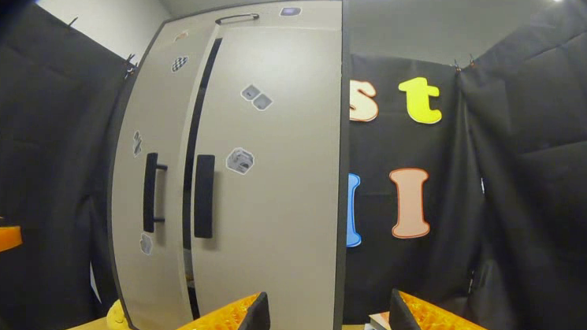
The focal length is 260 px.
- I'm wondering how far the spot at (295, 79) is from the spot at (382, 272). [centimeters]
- 84.1 centimeters
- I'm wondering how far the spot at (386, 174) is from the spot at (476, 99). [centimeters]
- 59.4 centimeters
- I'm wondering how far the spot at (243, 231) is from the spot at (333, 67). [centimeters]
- 37.0 centimeters
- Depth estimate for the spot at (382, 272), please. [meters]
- 0.846 meters
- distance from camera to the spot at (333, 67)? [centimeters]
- 44.8 centimeters
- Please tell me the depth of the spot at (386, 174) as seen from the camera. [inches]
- 37.0 inches
